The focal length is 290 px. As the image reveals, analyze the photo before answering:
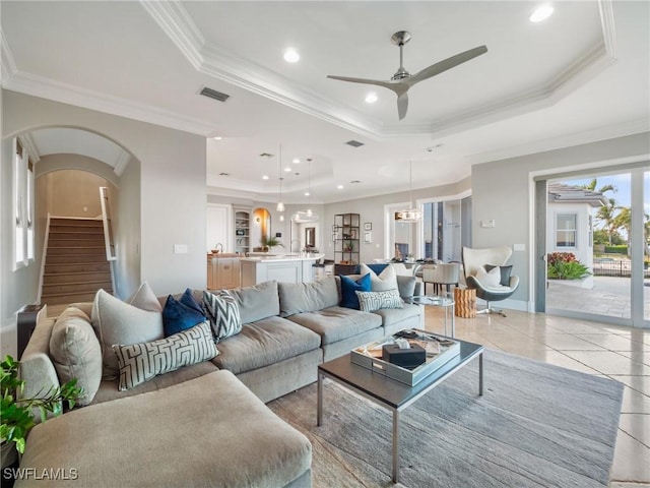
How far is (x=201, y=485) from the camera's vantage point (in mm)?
992

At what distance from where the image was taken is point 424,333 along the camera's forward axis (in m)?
2.49

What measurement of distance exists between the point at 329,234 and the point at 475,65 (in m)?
7.96

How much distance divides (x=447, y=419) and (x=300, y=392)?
1.15 m

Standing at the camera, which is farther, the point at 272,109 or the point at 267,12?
the point at 272,109

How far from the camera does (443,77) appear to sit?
322 centimetres

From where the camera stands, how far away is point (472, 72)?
123 inches

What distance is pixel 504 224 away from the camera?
5332 millimetres

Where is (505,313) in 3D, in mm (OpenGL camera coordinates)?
(3074, -1186, -4973)

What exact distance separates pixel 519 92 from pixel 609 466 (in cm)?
375

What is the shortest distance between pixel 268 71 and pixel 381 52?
1.17 m

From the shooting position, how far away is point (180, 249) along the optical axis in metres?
3.91

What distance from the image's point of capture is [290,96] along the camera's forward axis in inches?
132

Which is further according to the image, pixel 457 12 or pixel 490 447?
pixel 457 12

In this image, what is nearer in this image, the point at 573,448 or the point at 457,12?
the point at 573,448

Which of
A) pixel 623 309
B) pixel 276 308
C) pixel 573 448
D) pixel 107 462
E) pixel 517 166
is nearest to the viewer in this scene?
pixel 107 462

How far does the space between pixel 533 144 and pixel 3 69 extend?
22.0 ft

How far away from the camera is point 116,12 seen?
6.75 feet

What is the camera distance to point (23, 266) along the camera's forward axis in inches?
162

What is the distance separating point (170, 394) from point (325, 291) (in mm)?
2113

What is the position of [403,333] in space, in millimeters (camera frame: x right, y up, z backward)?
(660, -754, -2445)

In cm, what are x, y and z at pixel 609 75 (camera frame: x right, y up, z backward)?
(282, 166, -288)

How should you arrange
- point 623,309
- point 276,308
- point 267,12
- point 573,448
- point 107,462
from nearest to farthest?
point 107,462
point 573,448
point 267,12
point 276,308
point 623,309
